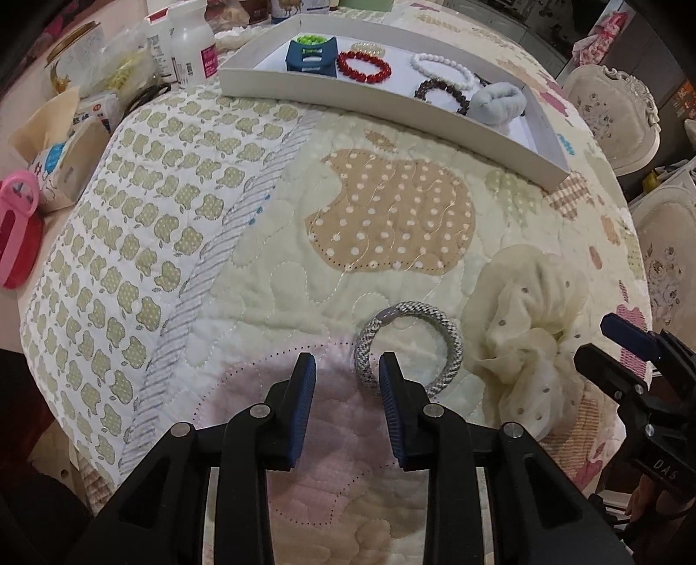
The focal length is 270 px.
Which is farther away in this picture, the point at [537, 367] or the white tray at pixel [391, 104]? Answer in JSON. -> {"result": "white tray at pixel [391, 104]"}
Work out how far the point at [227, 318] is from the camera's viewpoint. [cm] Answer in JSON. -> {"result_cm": 13.3}
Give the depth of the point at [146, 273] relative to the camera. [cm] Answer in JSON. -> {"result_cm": 13.3}
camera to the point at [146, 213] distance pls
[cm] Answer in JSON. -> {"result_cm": 14.2}
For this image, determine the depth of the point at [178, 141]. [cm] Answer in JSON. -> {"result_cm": 16.1}
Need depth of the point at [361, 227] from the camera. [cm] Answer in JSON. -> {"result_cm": 15.8}
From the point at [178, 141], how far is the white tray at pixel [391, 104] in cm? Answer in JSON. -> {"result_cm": 17.5}
